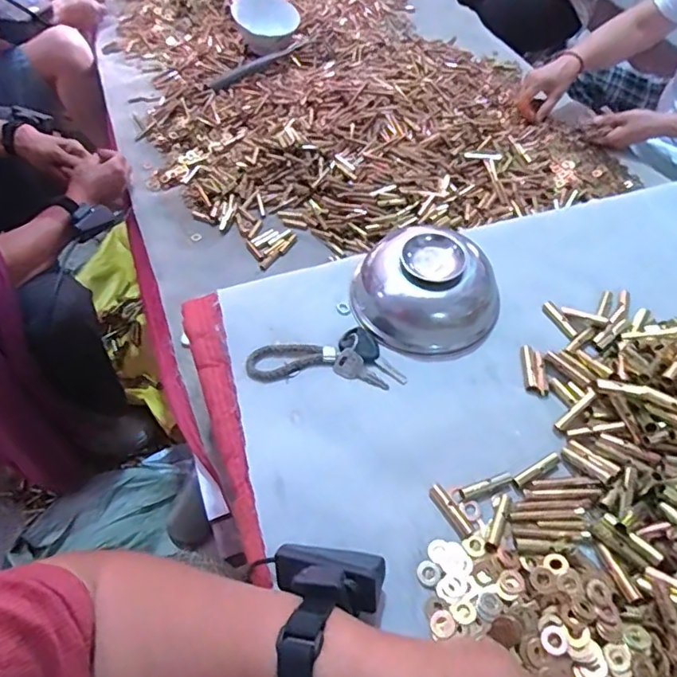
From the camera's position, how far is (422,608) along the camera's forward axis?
0.368m

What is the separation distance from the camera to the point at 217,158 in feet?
3.162

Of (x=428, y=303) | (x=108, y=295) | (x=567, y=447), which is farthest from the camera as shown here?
(x=108, y=295)

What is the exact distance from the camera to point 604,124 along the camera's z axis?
3.291 feet

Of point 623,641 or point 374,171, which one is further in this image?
point 374,171

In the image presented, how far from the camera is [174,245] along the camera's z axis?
0.856 metres

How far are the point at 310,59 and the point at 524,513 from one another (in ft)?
3.753

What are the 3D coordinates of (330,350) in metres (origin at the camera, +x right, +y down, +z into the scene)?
(-0.007, 0.010, 0.477)

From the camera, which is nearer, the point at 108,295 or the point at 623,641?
the point at 623,641

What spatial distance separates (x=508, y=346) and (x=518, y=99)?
74.3cm

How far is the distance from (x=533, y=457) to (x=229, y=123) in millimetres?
862

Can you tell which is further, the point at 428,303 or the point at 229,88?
the point at 229,88

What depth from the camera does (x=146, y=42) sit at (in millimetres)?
1249

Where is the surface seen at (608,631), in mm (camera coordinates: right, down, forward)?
(173, 188, 343)

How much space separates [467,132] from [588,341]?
592 mm

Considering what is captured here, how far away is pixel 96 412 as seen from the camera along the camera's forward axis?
960 millimetres

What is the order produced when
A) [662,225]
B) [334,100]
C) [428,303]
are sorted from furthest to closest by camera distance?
[334,100] → [662,225] → [428,303]

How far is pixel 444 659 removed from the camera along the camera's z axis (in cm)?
28.5

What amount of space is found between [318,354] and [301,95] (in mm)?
743

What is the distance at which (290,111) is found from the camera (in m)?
1.008

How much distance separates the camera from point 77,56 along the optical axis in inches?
46.25

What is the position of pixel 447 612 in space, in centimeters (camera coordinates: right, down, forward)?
(7.4, 18.6, 36.4)

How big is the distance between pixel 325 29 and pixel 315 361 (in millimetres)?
1075
